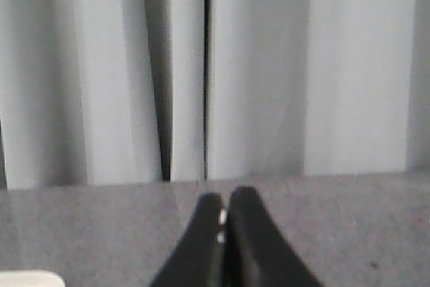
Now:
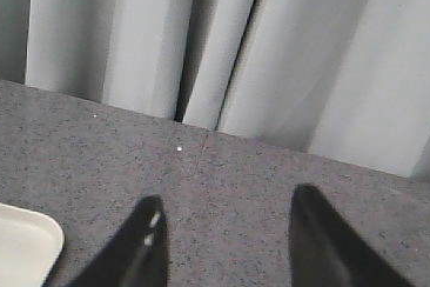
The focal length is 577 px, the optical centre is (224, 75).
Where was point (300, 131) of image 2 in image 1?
[288, 161]
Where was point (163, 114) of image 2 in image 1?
[150, 179]
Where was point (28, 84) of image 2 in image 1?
[11, 187]
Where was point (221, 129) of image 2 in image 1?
[210, 176]
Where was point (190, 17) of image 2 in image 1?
[151, 72]
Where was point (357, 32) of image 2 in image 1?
[308, 45]
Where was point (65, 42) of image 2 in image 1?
[38, 133]
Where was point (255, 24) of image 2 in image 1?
[211, 58]
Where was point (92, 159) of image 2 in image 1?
[85, 227]
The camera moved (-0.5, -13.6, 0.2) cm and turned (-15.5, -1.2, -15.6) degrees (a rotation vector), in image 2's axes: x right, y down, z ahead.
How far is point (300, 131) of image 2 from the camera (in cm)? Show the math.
Same point in image 1: (288, 161)
Lens distortion: small
Corrected for the turn = (288, 161) rotated by (15.5, 1.2, 15.6) degrees = (295, 22)
Parallax in y = 22 - 131 = -109 px
Pixels from centre = 22 - 75 = -53 px
Depth = (focal length * move down - pixels from centre * move ahead) / parallax = (577 * (-13.6) - (-53) * 0.2) / (-109) = (-7847.2 - (-10.6)) / (-109) = -7836.6 / (-109) = 71.9 cm
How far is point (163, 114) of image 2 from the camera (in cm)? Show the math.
Same point in image 1: (150, 179)
Lens distortion: small
Corrected for the turn = (150, 179) rotated by (15.5, 1.2, 15.6) degrees = (159, 2)
Parallax in y = 2 - 114 = -112 px
Pixels from centre = 2 - 75 = -73 px
Depth = (focal length * move down - pixels from centre * move ahead) / parallax = (577 * (-13.6) - (-73) * 0.2) / (-112) = (-7847.2 - (-14.6)) / (-112) = -7832.6 / (-112) = 69.9 cm
